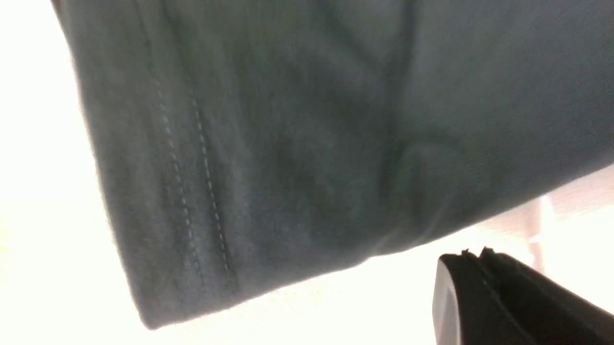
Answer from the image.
Operator: Quick one: depth of the spot at pixel [20, 116]?
Robot: 130 mm
Operator: Give me the range from the camera to the spot at pixel [105, 16].
Robot: 123 mm
Operator: What depth does the camera see the spot at pixel [144, 135] at?
Robot: 129 mm
Operator: Of the spot at pixel [445, 277] and the spot at pixel [199, 133], which is a longer way from the camera?
Robot: The spot at pixel [199, 133]
